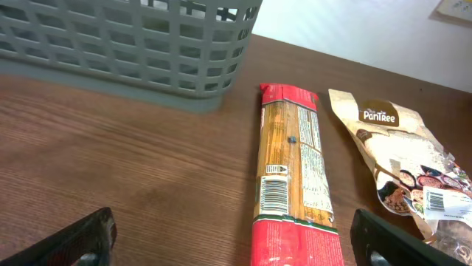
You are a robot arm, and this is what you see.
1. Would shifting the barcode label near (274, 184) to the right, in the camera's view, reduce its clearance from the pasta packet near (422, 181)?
yes
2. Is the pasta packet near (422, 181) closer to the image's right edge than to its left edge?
yes
